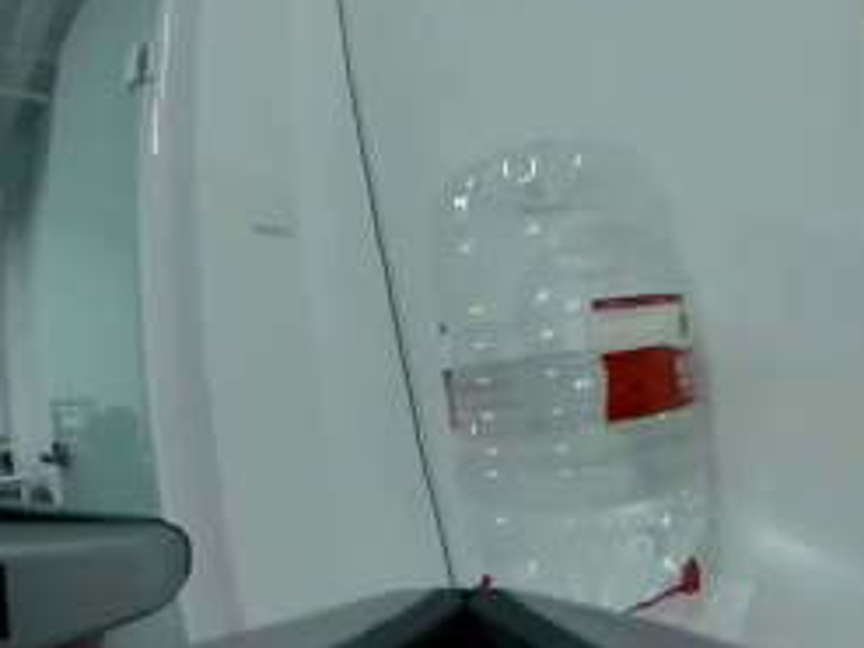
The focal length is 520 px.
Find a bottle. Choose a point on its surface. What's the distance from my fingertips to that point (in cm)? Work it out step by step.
Where the fingertips would meet: pixel (441, 569), depth ≈ 10.7 cm
Bottle: pixel (575, 380), depth ≈ 42.5 cm
Forward = object depth - fingertip depth = 42.5 - 10.7 = 31.8 cm
Right of the fingertips ≈ 9.0 cm
Down from the fingertips ≈ -0.5 cm
Straight-line distance = √(forward² + right² + down²) = √(31.8² + 9.0² + (-0.5)²) = 33.1 cm
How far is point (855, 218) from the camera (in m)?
0.484
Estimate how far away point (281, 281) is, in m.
0.972
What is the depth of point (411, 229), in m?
0.841
